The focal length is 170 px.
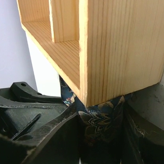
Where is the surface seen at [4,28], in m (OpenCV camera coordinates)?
(-0.224, -0.156, 0.534)

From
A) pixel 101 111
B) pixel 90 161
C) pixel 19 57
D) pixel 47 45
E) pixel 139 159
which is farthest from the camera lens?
pixel 19 57

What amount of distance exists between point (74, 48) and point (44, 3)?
90 millimetres

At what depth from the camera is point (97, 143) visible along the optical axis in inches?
4.22

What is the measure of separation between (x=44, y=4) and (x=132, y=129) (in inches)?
6.57

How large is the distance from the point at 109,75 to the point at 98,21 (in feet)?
0.09

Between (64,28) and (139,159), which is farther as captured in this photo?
(64,28)

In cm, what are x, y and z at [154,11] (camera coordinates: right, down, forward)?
(3.3, -3.2, 7.5)

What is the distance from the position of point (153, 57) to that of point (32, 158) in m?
0.07

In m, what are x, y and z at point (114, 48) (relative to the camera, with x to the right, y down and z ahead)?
(0.014, -0.015, 0.075)

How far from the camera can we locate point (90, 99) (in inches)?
3.28

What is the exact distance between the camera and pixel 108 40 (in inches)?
2.84

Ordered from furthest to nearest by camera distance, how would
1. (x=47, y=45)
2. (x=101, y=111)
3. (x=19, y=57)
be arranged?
(x=19, y=57), (x=47, y=45), (x=101, y=111)

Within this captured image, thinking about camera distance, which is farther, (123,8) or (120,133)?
(120,133)

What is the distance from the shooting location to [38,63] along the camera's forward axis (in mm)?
457

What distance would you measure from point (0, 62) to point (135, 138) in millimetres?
561

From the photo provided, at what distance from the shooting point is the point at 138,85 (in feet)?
0.31

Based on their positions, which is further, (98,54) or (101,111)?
(101,111)

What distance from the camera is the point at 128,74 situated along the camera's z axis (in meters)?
0.09

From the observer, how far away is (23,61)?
0.58 metres

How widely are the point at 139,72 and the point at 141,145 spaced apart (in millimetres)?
41

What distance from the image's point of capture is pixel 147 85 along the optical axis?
0.10 meters

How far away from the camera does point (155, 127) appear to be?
0.271ft
